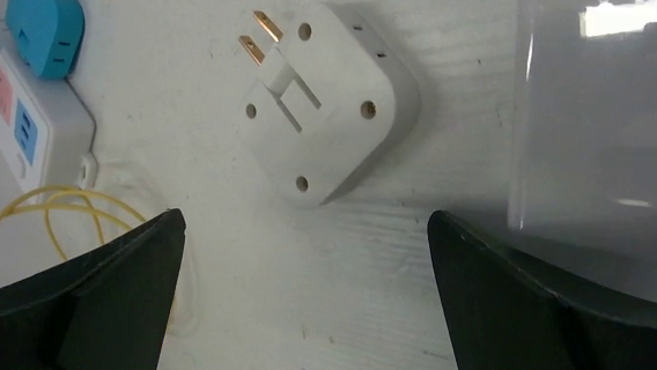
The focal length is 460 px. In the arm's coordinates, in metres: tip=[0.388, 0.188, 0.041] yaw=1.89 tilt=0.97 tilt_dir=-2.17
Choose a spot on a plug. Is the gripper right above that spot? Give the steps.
Plug: at (332, 100)
Spot straight below the gripper: (358, 206)
Error right in the image ≈ 0.001 m
Error up in the image ≈ 0.040 m
Image right, in the arm's axes = (cos(yaw), sin(yaw)) = (cos(1.89), sin(1.89)) = (-0.314, 0.949)
Image up, in the arm's axes = (-sin(yaw), cos(yaw)) = (-0.949, -0.314)
Move = error right × image right + error up × image up = 0.001 × (-0.314, 0.949) + 0.040 × (-0.949, -0.314) = (-0.038, -0.012) m
Target = tip + move = (0.388, 0.188) + (-0.038, -0.012) = (0.350, 0.176) m
Distance to move = √((-0.038)² + (-0.012)²) = 0.040 m
Lined up (within 0.02 m)? 0.040 ≥ 0.02, so no
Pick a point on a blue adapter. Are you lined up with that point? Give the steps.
Blue adapter: at (44, 19)
Spot straight below the gripper: (358, 206)
Error right in the image ≈ -0.217 m
Error up in the image ≈ 0.086 m
Image right, in the arm's axes = (cos(yaw), sin(yaw)) = (cos(1.89), sin(1.89)) = (-0.314, 0.949)
Image up, in the arm's axes = (-sin(yaw), cos(yaw)) = (-0.949, -0.314)
Move = error right × image right + error up × image up = -0.217 × (-0.314, 0.949) + 0.086 × (-0.949, -0.314) = (-0.013, -0.233) m
Target = tip + move = (0.388, 0.188) + (-0.013, -0.233) = (0.375, -0.045) m
Distance to move = √((-0.013)² + (-0.233)²) = 0.233 m
Lined up (within 0.02 m)? 0.233 ≥ 0.02, so no
